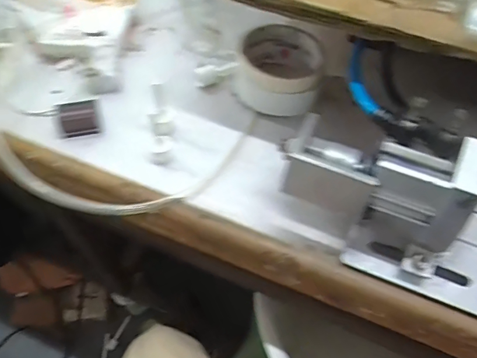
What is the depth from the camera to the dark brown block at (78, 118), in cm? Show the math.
Edge pixels: (58, 121), (98, 115)
Physical size across the line of sight ≈ 4.0 cm
Size in pixels = √((98 - 58)² + (121 - 115)²) = 40 px
Focal length ≈ 410 px
Distance from the camera = focal length × physical size / size in pixels = 410 × 4.0 / 40 = 41.0 cm
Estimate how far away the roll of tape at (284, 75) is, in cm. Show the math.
Edge pixels: (278, 24), (278, 116)
Physical size across the line of sight ≈ 9.3 cm
Size in pixels = 116 - 24 = 92 px
Distance from the camera = focal length × physical size / size in pixels = 410 × 9.3 / 92 = 41.4 cm
